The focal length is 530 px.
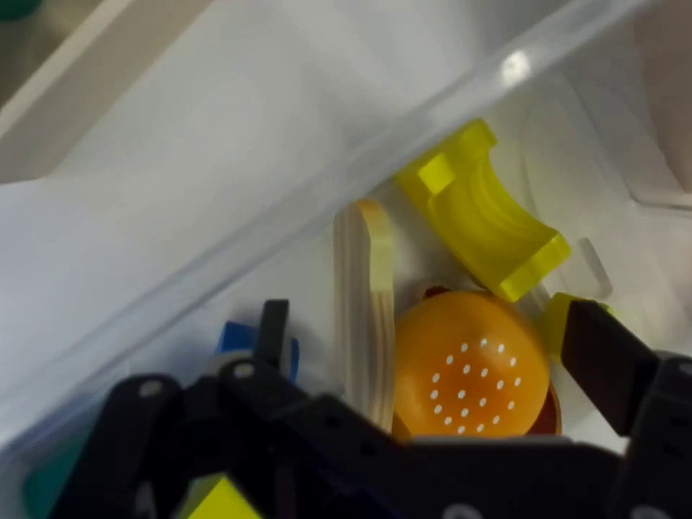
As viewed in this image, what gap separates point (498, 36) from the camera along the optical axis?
0.207 m

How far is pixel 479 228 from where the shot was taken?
201 millimetres

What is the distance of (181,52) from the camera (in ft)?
0.604

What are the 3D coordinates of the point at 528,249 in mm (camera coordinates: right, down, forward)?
(67, -4, 197)

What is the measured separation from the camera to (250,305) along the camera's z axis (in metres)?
0.204

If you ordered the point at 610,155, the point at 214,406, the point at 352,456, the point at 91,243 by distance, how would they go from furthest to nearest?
the point at 610,155 > the point at 91,243 > the point at 214,406 > the point at 352,456

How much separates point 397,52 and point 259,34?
0.170ft

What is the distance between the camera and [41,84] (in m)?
0.123

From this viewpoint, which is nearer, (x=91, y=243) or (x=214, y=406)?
(x=214, y=406)

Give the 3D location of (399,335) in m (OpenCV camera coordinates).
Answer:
(0.021, 0.030, 0.206)

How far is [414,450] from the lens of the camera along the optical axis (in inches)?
3.62

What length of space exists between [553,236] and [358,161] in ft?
0.251

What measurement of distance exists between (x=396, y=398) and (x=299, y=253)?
0.067 meters

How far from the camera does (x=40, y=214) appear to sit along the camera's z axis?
18.3cm

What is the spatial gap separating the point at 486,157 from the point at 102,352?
15.8cm

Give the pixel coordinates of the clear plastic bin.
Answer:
[266,249]

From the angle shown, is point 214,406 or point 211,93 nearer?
point 214,406

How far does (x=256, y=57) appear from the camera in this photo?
19.0 cm
